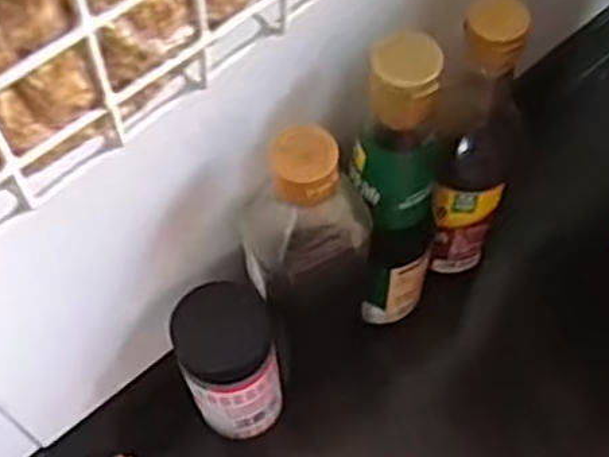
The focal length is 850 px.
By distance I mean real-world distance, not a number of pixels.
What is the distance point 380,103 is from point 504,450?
0.437 m

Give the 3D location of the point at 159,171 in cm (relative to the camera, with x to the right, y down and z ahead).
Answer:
(-7.2, -2.8, 43.6)

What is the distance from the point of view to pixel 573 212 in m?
0.712

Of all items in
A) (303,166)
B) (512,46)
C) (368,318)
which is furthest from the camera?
(368,318)

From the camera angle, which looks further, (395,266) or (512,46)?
(395,266)

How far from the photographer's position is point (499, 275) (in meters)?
0.750

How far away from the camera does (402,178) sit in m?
0.468

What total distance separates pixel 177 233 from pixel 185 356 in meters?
0.069

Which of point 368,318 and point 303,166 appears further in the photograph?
point 368,318

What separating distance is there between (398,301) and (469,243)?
0.210 ft

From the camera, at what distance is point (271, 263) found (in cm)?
43.5

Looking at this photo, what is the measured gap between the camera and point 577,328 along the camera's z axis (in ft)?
2.344

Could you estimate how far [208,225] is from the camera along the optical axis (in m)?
0.467

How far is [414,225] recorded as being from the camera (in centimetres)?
48.9

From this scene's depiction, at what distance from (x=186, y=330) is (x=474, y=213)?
0.197 m

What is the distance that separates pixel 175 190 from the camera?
0.441 meters

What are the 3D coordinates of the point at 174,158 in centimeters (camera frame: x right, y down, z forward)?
(-6.4, -3.4, 43.6)

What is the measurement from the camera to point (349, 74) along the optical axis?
457mm

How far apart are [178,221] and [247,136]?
0.059 m

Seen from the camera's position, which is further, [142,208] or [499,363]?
[499,363]

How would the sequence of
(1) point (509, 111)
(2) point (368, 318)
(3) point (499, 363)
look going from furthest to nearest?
(3) point (499, 363) > (2) point (368, 318) > (1) point (509, 111)

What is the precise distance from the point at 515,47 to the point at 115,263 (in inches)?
9.16

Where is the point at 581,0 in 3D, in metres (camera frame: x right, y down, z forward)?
(0.203, -0.166, 0.633)
